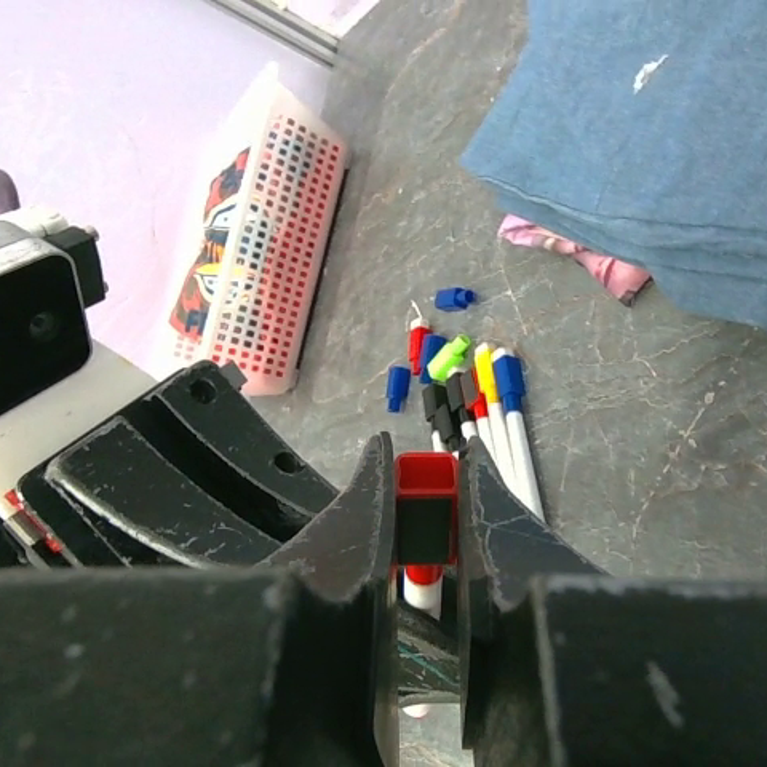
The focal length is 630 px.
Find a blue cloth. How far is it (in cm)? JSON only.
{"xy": [739, 176], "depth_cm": 23.1}
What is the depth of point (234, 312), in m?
0.58
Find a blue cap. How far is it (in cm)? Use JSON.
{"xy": [508, 371], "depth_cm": 35.0}
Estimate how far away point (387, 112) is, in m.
0.61
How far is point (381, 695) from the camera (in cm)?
7.7
